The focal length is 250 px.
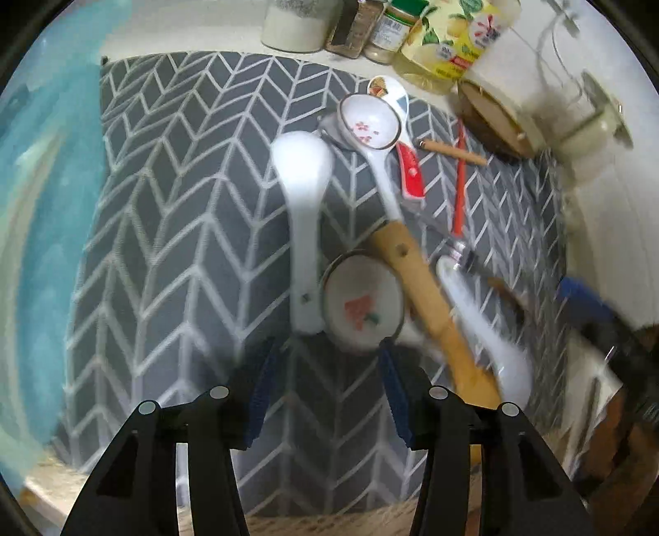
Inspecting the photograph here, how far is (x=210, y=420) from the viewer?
0.056 meters

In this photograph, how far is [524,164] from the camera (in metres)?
0.239

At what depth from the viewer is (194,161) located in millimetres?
131

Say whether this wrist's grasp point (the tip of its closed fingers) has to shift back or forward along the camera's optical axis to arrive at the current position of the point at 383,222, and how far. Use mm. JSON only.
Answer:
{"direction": "forward", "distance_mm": 31}

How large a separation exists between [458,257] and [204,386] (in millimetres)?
189

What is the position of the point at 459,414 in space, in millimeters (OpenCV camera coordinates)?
(39, 41, 61)

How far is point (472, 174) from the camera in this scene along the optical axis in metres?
0.212

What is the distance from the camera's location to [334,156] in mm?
163

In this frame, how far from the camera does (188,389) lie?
0.105 meters

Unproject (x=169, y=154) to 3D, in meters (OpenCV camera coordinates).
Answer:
(-0.104, -0.081, 0.127)

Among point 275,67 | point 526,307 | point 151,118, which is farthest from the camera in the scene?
point 526,307

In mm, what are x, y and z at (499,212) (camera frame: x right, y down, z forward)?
(178, -68, 213)

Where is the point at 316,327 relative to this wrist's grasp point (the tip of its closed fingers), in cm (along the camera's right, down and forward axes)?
(-0.6, -0.9, 0.2)

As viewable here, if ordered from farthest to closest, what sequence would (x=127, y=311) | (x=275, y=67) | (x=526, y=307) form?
1. (x=526, y=307)
2. (x=275, y=67)
3. (x=127, y=311)

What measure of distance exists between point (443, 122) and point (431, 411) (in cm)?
27.9

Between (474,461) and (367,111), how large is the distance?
0.284 meters

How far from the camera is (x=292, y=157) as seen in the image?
0.482 feet

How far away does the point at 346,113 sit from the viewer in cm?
15.7

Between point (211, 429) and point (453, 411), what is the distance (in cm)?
7.0

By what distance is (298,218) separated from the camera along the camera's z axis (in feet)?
0.470

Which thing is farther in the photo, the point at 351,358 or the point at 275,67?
the point at 275,67

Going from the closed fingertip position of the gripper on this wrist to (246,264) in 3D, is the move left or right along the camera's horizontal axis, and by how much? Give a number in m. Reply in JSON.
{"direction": "left", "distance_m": 0.043}

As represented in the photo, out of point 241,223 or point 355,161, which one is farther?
point 355,161

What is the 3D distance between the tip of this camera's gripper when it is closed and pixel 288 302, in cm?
3.0

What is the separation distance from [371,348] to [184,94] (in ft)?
0.770

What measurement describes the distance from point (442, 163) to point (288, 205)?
0.502 feet

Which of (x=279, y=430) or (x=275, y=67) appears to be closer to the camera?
(x=279, y=430)
